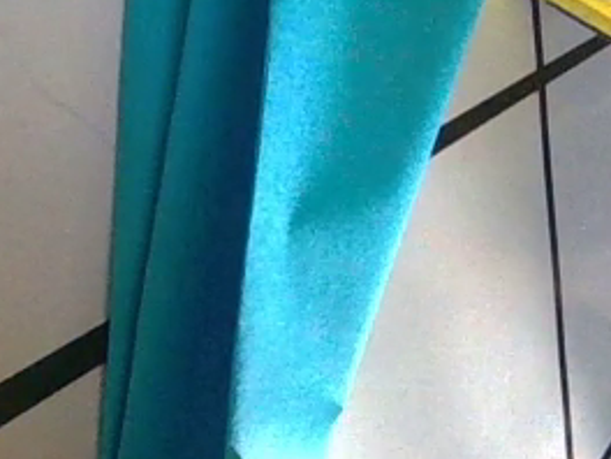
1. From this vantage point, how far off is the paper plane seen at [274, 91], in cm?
Maybe 10.0 cm.
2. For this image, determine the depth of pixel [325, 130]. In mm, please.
It's about 108 mm away.
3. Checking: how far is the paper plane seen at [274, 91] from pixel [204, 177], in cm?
Around 1.2 cm.
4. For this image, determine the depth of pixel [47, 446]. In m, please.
Around 0.088 m.
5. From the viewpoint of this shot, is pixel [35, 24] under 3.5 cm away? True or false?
false
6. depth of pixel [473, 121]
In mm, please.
I'd estimate 161 mm.
